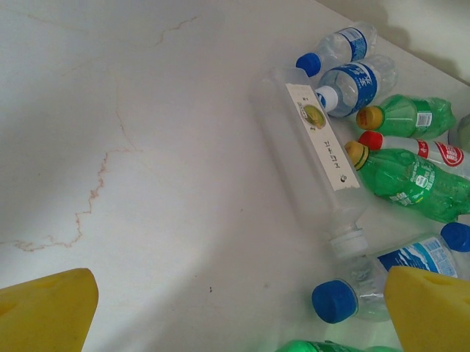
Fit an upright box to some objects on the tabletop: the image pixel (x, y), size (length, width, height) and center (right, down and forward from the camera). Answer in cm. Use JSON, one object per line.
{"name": "clear bottle blue cap", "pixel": [334, 301], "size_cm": [2.9, 2.4, 4.2], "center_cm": [7.5, 10.5, 24.0]}
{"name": "frosted plastic bottle", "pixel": [326, 193], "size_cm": [20.1, 4.8, 5.8], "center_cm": [7.3, -1.8, 29.7]}
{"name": "clear bottle white cap", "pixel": [351, 244], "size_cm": [2.2, 1.9, 4.2], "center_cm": [10.0, 6.8, 27.1]}

